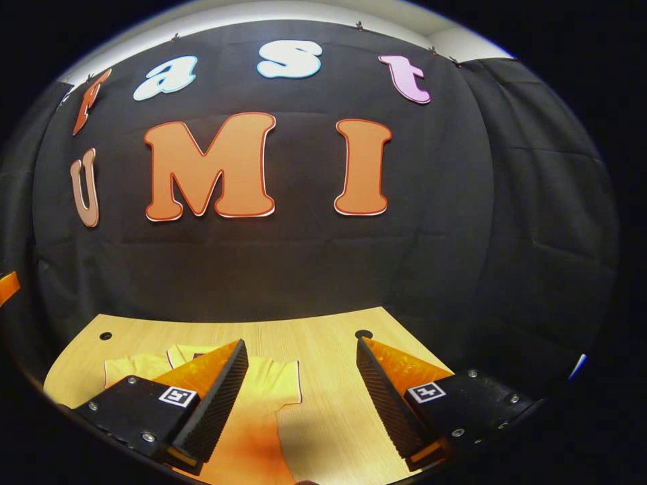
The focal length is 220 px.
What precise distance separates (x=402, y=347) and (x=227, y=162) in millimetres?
670

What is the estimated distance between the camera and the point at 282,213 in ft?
1.666

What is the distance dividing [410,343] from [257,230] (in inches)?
20.54

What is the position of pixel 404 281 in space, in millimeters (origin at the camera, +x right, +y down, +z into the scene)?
(276, 145, 688)

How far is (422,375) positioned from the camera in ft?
0.268

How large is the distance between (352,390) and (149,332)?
0.606 meters

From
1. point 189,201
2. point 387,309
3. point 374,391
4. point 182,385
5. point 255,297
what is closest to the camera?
point 182,385

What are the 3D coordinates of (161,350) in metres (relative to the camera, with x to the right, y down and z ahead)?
(-0.421, 0.331, 0.384)

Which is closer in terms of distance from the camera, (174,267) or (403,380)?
(403,380)

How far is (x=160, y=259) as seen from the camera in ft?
1.510

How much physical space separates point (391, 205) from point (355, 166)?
16.0cm

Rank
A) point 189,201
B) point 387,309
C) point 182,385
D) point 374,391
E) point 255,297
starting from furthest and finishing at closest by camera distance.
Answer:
1. point 387,309
2. point 255,297
3. point 189,201
4. point 374,391
5. point 182,385

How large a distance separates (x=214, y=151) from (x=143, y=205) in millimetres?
248

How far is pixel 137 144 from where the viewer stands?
336 millimetres

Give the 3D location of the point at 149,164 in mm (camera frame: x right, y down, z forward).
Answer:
(-414, -227, 368)

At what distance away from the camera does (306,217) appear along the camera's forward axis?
1.734ft

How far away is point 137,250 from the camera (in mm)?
433

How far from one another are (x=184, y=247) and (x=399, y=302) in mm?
718

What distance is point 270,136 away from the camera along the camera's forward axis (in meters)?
0.436

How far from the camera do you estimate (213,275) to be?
515 millimetres

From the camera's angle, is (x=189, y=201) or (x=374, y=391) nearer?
(x=374, y=391)

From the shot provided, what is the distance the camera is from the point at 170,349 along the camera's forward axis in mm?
386
